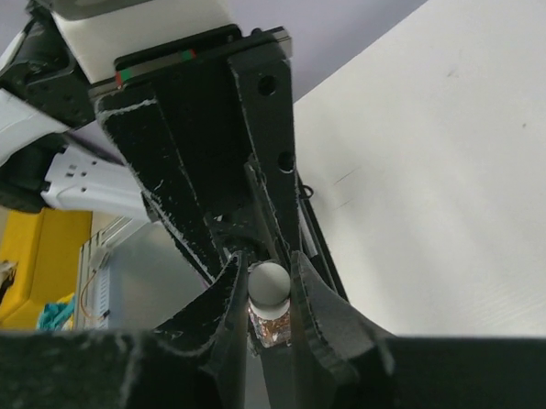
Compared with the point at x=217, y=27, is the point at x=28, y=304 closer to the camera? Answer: Nope
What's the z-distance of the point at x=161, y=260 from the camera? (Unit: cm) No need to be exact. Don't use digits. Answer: Seventy-four centimetres
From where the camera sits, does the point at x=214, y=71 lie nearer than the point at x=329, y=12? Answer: Yep
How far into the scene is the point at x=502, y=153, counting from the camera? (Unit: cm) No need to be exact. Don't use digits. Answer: Forty-four centimetres
